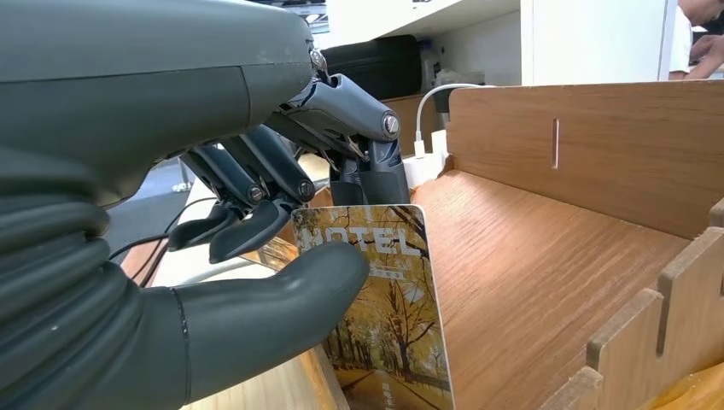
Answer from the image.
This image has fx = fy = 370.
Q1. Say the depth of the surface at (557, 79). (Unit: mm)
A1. ~373 millimeters.

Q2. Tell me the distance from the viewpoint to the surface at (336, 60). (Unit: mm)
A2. ~696 millimeters.

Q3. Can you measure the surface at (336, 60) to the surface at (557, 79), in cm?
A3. ~43.2 centimeters.

